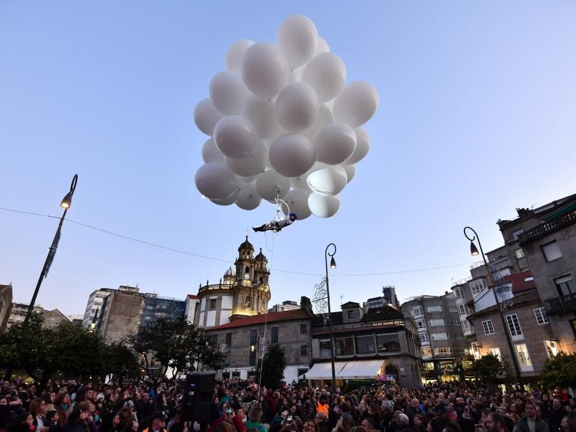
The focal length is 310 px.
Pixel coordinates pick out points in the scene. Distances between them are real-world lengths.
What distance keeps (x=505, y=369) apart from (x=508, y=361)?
1370mm

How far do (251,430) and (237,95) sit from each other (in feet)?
16.8

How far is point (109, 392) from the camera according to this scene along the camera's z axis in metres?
11.5

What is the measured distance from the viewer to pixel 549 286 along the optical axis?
19966mm

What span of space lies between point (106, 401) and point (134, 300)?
59886mm

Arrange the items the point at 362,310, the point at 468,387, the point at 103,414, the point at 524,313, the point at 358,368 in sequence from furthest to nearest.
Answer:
the point at 362,310
the point at 358,368
the point at 524,313
the point at 468,387
the point at 103,414

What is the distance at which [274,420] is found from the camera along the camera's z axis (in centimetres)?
792

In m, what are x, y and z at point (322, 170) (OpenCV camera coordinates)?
(0.61, -0.81, 5.46)

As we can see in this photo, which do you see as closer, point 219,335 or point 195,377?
point 195,377

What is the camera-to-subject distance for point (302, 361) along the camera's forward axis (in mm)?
32396

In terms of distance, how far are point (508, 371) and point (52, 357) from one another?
97.3 ft

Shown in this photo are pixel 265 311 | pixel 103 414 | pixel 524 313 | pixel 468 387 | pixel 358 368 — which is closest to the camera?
pixel 103 414

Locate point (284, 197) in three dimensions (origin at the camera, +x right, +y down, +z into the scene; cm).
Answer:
(-8, -36, 606)

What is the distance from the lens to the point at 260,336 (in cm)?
3605

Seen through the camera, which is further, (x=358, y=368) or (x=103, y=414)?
(x=358, y=368)

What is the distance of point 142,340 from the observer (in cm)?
2969

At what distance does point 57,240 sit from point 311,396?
11284 mm

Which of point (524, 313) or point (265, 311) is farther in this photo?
point (265, 311)

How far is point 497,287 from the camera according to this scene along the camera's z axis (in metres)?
25.4

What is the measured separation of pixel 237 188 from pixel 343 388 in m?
22.7

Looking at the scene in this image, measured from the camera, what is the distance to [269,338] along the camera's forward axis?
117 ft

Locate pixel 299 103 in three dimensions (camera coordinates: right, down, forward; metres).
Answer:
(0.15, -1.56, 4.32)

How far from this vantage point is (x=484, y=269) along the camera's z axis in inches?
1797
